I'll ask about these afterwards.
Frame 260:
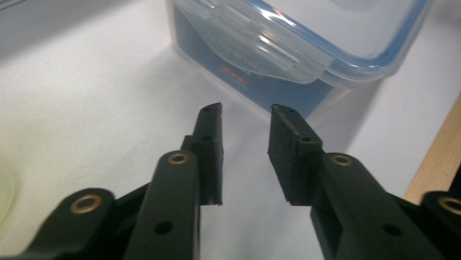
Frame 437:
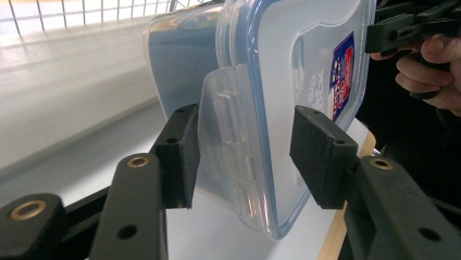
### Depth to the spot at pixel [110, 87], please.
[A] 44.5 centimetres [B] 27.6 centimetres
B

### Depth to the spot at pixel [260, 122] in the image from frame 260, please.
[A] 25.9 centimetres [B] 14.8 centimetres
B

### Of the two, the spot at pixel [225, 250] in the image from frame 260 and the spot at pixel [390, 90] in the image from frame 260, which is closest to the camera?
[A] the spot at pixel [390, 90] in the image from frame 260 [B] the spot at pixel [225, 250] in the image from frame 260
B

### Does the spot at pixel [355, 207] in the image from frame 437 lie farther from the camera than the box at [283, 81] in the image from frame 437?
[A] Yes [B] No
B

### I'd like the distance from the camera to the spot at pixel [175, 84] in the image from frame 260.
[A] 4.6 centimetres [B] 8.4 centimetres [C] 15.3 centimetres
C

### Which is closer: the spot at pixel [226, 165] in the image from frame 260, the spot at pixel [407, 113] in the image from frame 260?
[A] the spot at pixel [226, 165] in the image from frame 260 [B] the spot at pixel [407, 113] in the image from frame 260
A

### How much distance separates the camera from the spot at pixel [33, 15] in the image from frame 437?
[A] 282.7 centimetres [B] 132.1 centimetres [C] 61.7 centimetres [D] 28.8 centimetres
D

